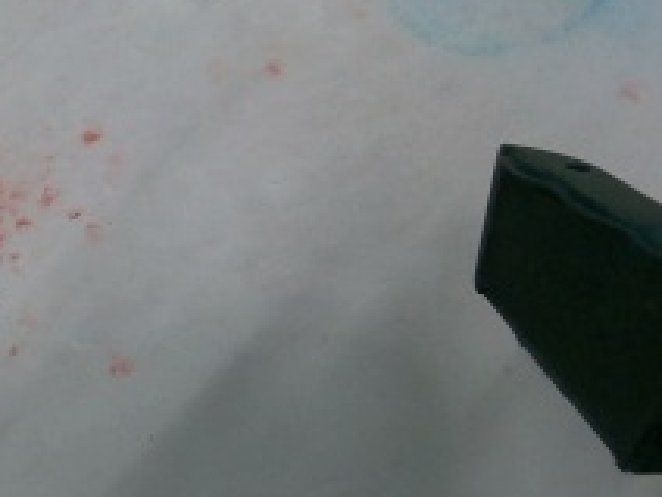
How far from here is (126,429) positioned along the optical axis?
120 mm

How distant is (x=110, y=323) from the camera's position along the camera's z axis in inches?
5.10

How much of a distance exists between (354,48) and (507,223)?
2.95 inches

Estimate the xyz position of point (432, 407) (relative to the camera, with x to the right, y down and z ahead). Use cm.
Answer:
(1.6, 2.6, 11.7)

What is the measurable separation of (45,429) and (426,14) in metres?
0.12

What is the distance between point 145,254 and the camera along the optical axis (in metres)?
0.14

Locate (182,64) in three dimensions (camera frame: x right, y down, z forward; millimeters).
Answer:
(-36, -44, 158)

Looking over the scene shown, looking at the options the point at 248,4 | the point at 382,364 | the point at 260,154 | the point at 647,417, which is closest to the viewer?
the point at 647,417

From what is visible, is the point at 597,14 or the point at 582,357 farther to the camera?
the point at 597,14

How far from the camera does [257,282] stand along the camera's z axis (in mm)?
130

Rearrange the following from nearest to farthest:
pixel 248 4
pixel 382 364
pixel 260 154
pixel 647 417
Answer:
pixel 647 417, pixel 382 364, pixel 260 154, pixel 248 4

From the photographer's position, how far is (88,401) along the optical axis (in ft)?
0.40

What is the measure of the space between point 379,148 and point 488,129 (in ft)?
0.07

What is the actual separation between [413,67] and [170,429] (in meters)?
0.09

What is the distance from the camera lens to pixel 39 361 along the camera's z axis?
12.8 cm

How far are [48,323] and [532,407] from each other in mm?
90

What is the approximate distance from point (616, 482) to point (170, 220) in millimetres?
90

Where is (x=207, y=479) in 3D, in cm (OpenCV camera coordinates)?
(-2.1, 4.0, 11.5)

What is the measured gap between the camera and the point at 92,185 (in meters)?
0.14

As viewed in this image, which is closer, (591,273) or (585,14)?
(591,273)

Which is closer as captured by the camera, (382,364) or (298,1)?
(382,364)

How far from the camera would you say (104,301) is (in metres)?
0.13

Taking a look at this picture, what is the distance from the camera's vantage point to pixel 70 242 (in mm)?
139
